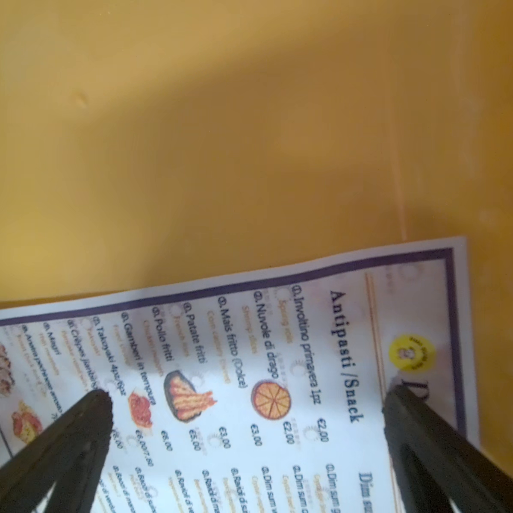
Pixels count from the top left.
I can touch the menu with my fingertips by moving 0.1 centimeters to the left, 0.9 centimeters up and 0.9 centimeters forward.
